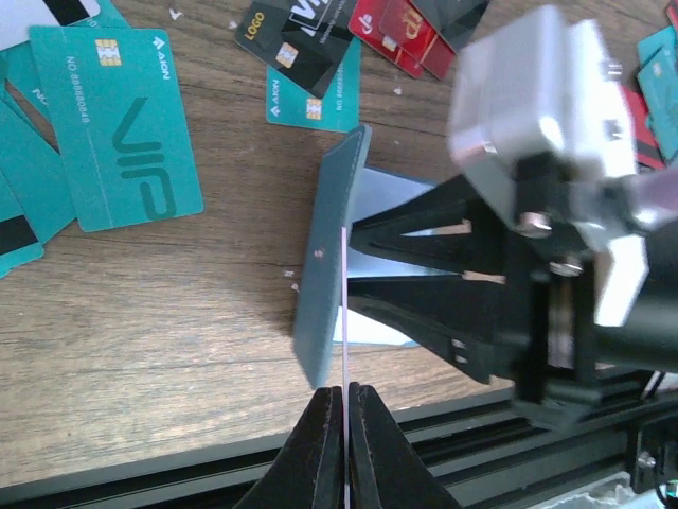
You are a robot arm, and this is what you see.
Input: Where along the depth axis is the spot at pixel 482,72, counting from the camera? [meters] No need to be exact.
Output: It's 0.10 meters away.
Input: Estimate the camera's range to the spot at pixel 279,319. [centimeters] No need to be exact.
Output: About 23 centimeters from the camera.
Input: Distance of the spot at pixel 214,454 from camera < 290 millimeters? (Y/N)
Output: Y
